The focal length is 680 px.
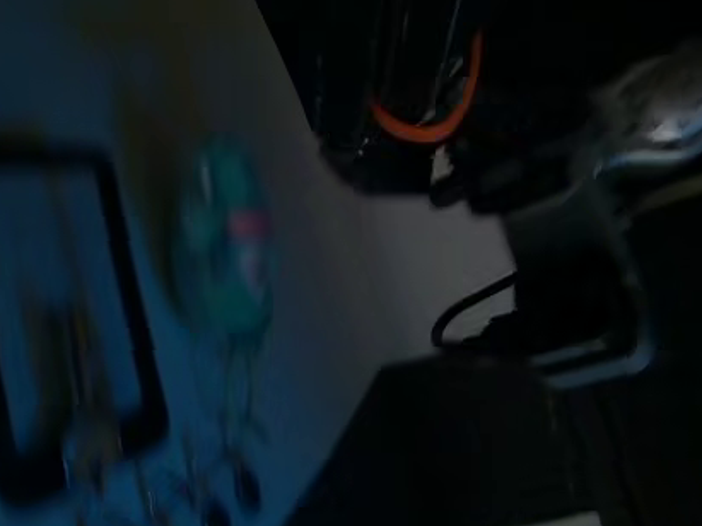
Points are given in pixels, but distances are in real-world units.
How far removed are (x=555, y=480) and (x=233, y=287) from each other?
2.204 ft

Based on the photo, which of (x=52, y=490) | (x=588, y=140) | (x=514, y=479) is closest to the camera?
(x=52, y=490)

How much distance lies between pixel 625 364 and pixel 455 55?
21.4cm

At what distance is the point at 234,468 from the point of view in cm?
31.1

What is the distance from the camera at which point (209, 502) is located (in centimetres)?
27.9

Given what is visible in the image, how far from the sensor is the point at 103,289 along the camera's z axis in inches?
8.86

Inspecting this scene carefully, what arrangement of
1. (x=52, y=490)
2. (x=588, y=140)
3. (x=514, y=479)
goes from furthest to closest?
(x=514, y=479) > (x=588, y=140) > (x=52, y=490)

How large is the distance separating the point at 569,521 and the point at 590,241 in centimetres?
66.1

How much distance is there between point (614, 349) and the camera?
263 mm

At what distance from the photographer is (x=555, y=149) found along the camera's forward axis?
0.901 feet

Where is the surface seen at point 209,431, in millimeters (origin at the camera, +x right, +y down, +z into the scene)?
(-62, 73, 294)

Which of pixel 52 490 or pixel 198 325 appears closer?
pixel 52 490

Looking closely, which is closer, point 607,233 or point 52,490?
point 52,490

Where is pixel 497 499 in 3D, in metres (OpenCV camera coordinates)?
(0.176, 0.286, 0.851)

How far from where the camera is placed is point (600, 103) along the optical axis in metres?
0.313

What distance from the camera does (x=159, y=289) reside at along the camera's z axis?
0.277m

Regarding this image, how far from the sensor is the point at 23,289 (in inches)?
7.39

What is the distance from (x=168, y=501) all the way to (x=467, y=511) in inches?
26.83

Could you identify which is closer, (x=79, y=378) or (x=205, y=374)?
(x=79, y=378)

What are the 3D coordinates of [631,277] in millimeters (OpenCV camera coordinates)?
(107, 5, 270)

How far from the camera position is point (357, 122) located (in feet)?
0.286

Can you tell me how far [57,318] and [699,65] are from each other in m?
0.322

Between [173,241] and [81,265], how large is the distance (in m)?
0.080
